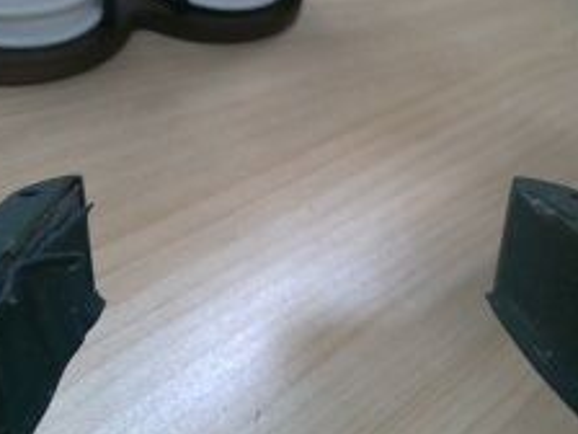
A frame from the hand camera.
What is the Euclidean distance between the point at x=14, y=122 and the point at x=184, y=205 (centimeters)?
Best guess: 7.7 cm.
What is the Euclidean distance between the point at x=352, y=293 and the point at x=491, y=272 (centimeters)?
Best guess: 5.9 cm.
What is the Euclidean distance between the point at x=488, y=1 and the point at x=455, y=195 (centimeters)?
Best guess: 20.1 cm.
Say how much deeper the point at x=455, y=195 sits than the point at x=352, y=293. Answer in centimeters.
Depth difference is 4.6 cm.
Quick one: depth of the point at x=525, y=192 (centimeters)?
I'd estimate 9.3 cm.
